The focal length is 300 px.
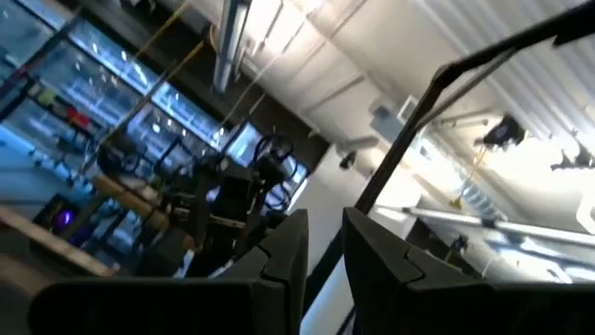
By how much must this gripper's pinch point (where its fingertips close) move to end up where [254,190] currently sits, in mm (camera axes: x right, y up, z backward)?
(-83, -13, -375)

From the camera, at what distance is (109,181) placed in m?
1.865

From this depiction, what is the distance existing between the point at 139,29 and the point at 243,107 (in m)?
1.731

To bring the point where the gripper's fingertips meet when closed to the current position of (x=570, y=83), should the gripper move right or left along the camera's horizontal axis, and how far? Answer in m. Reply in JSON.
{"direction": "right", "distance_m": 1.610}

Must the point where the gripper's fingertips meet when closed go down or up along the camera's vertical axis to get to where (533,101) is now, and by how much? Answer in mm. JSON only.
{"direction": "up", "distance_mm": 481}

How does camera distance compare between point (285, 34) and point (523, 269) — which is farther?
point (523, 269)

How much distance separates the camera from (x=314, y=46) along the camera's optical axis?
10.348 ft

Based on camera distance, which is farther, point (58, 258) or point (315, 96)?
point (315, 96)

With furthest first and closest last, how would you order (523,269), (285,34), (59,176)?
(523,269) → (59,176) → (285,34)

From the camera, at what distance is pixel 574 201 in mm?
2734

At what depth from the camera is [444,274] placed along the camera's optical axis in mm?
61

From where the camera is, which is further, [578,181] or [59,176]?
[59,176]

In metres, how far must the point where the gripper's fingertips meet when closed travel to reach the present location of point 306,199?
4.427

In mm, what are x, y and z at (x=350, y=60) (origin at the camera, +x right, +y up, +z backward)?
(508, 1099, -3019)

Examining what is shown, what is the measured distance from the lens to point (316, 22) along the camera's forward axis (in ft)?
9.447

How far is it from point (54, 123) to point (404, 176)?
14.635ft

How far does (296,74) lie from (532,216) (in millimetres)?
3193

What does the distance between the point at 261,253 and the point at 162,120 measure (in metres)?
4.468

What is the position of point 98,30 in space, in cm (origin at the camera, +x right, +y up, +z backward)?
(-269.2, 187.3, -398.0)

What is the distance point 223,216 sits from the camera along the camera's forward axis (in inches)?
18.63

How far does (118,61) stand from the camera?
3.995 m

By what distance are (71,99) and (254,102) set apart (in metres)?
2.338

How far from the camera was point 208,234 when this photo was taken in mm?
465

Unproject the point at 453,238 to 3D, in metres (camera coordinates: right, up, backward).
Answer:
(2.384, -1.057, -4.643)

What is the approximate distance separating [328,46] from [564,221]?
3.016 meters

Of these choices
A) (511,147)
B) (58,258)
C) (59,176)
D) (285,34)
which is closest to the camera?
(58,258)

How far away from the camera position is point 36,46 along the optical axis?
374.7cm
